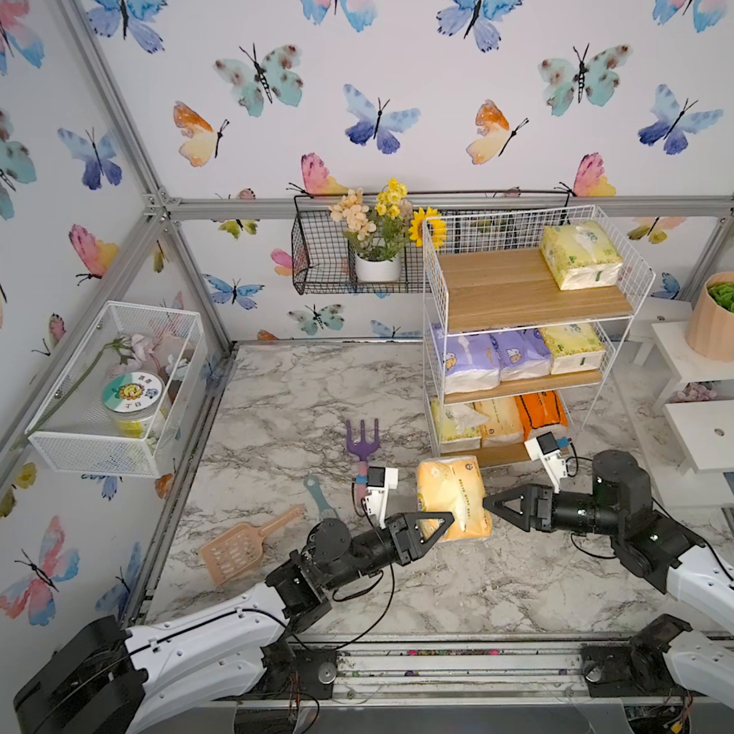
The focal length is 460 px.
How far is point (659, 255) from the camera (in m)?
1.042
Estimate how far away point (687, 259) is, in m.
1.056
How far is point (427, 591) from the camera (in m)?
0.841
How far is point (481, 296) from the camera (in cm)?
73.2
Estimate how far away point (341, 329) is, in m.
1.250
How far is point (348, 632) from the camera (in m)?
0.799
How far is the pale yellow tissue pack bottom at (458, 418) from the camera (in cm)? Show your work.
Edges: (432, 420), (484, 415)
True span ≈ 11.4 cm
Span in pixels = sqrt((484 - 432)^2 + (420 - 415)^2) = 52 px
Depth = focal length * true span / span in pixels = 460 * 11.4 / 52 = 100.8 cm
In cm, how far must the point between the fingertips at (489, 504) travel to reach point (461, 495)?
5.8
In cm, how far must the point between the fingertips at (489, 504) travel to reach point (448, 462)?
9.2
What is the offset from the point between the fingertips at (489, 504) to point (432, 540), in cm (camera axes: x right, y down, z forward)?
-9.1, 4.0, -5.0
